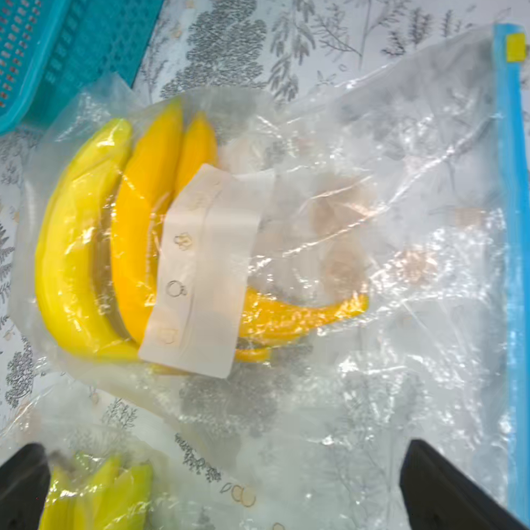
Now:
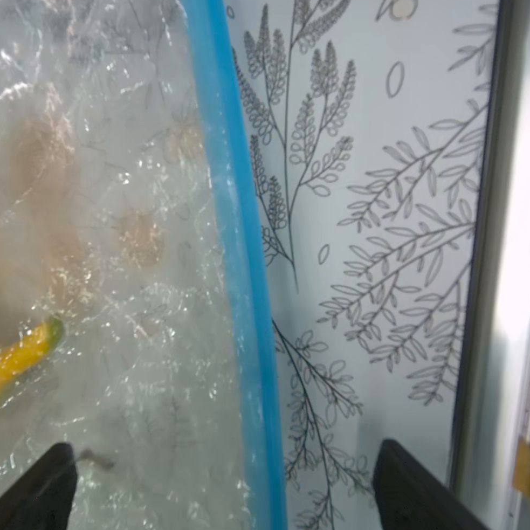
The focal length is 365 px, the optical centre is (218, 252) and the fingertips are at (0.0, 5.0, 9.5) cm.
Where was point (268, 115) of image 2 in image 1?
out of view
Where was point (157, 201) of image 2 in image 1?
[434, 246]
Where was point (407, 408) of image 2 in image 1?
out of view
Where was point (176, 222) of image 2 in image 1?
[449, 261]
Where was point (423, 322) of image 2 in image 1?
out of view
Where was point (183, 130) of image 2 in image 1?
[465, 208]
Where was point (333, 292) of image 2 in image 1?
out of view
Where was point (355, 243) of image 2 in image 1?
out of view
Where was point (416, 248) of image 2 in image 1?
out of view
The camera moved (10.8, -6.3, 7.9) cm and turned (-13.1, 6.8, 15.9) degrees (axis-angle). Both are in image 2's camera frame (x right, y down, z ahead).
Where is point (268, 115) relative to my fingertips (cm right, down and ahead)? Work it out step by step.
Match in image 1: out of view, so can't triangulate
Depth by eye ~ 11.2 cm
Right of the camera ~ 1.5 cm
Down from the camera ~ -3.9 cm
From the fingertips = (right, down, depth) - fingertips = (1.5, -3.9, 11.2) - (0.0, 5.0, 9.5) = (1.5, -8.9, 1.7) cm
Between the fingers? no
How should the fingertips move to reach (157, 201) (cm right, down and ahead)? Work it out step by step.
Match in image 1: (434, 246)
Lens distortion: small
With the camera's turn undone = (434, 246) rotated by (13.1, -6.8, -15.9) degrees = (367, 111)
Disparity in x = 367 - 157 = 210 px
Pixels from centre = 367 - 218 = 149 px
Depth = (focal length * move right - pixels from centre * move ahead) / disparity = (365 * 10.8 - 149 * 7.9) / 210 = (3942 - 1177.1) / 210 = 2764.9 / 210 = 13.2 cm
Right of the camera = (x - centre x) * depth / focal length = (157 - 218) * 13.2 / 365 = -2.2 cm
Down from the camera = (y - centre y) * depth / focal length = (201 - 252) * 13.2 / 365 = -1.8 cm
From the fingertips = (right, down, depth) - fingertips = (-2.2, -1.8, 13.2) - (0.0, 5.0, 9.5) = (-2.2, -6.8, 3.7) cm
Between the fingers? no
